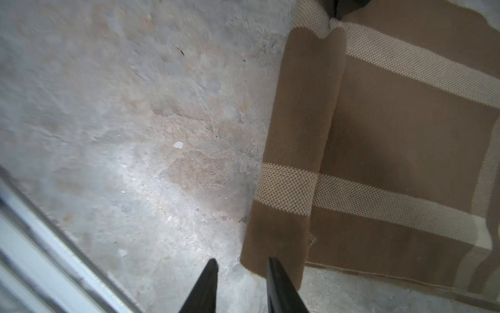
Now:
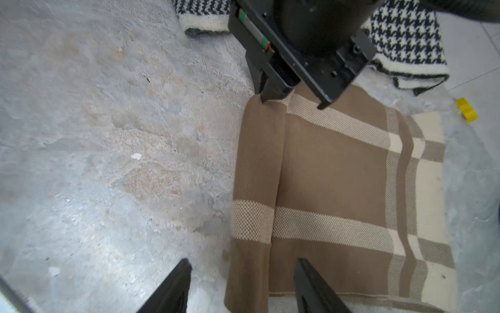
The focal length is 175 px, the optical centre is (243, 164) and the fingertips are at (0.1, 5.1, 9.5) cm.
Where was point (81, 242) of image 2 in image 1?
[139, 230]
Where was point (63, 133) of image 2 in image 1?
[109, 125]
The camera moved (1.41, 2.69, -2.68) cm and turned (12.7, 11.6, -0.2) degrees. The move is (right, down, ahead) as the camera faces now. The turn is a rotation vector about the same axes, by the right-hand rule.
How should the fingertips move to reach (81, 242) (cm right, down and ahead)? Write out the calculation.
In image 1: (139, 230)
Lens distortion: small
With the camera's turn undone = (139, 230) rotated by (-12.7, -11.6, 0.2) degrees = (63, 296)
Parallax in y = 296 - 242 = 54 px
Pixels from centre = 296 - 164 = 132 px
Depth = (focal length * move down - pixels from centre * move ahead) / parallax = (175 * 2.69 - 132 * (-2.68)) / 54 = (470.75 - (-353.76)) / 54 = 824.51 / 54 = 15.3 cm
Right of the camera ~ -14.2 cm
Down from the camera ~ 6.4 cm
Offset = (right, down, depth) - fingertips = (-14.2, 6.4, 15.3) - (0.1, 5.1, 9.5) = (-14.3, 1.3, 5.8) cm
Would closing now pinch that exact spot? no
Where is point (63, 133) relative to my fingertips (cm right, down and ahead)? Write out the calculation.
In image 1: (109, 125)
Lens distortion: small
With the camera's turn undone = (109, 125) rotated by (-12.7, -11.6, 0.2) degrees = (47, 160)
Parallax in y = 160 - 133 = 27 px
Pixels from centre = 160 - 164 = -4 px
Depth = (focal length * move down - pixels from centre * move ahead) / parallax = (175 * 2.69 - (-4) * (-2.68)) / 27 = (470.75 - 10.72) / 27 = 460.03 / 27 = 17.0 cm
Right of the camera ~ -17.5 cm
Down from the camera ~ -2.8 cm
Offset = (right, down, depth) - fingertips = (-17.5, -2.8, 17.0) - (0.1, 5.1, 9.5) = (-17.6, -7.9, 7.5) cm
Would closing now pinch that exact spot? no
